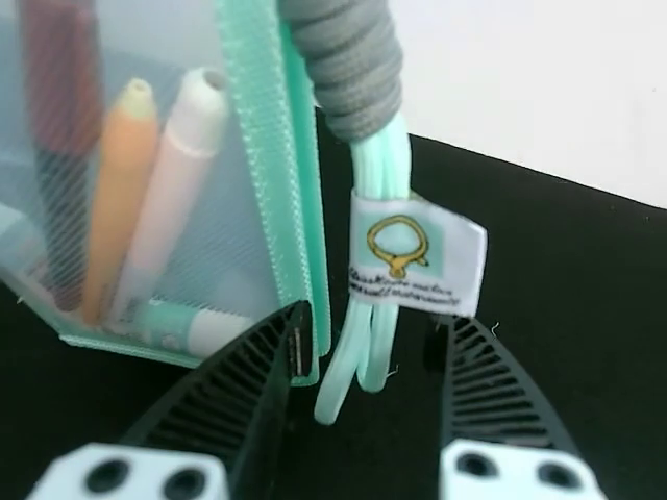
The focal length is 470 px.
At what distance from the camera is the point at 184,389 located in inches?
3.80

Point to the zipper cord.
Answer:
(361,358)

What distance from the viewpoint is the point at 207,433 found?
0.088 meters

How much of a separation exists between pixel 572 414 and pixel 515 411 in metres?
0.161

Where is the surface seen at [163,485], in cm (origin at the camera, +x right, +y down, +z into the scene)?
(-2.5, 3.7, 7.2)

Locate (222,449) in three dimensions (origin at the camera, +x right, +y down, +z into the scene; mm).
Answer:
(-20, 37, 86)

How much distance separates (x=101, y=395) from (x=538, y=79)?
318 millimetres

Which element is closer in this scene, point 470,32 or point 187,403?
point 187,403

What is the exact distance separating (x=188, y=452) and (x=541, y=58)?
1.053 ft

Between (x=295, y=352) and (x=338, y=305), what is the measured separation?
0.472 ft

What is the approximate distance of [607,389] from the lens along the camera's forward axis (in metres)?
0.232

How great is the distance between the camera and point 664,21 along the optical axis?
279 millimetres

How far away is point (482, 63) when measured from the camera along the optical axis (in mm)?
324

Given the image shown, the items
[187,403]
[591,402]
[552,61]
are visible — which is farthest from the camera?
[552,61]

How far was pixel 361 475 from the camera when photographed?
197 mm

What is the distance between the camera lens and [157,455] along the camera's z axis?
7.6 cm

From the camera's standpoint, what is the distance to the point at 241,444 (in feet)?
0.287

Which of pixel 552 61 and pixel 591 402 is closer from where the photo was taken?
pixel 591 402
